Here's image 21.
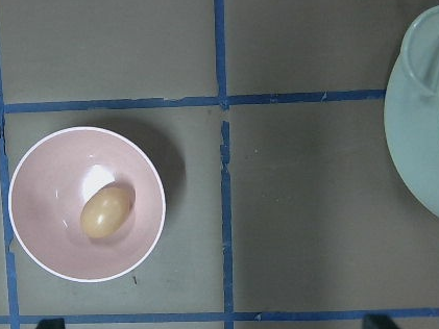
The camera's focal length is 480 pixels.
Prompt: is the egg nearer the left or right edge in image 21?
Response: left

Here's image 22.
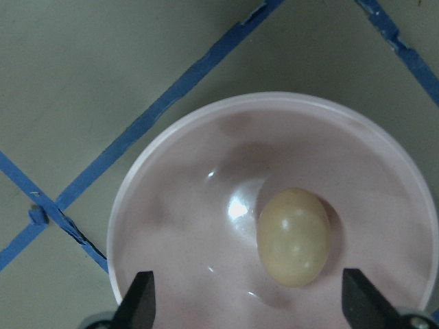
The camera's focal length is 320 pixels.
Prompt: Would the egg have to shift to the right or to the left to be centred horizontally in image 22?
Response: left

